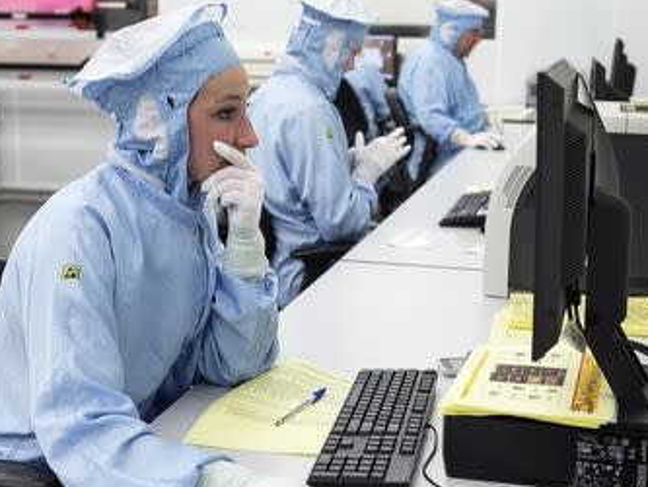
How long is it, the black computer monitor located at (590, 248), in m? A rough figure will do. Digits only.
0.5
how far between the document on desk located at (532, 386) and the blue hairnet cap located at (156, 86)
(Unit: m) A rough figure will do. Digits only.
0.7
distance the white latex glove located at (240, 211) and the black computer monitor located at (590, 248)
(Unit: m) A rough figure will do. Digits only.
0.6
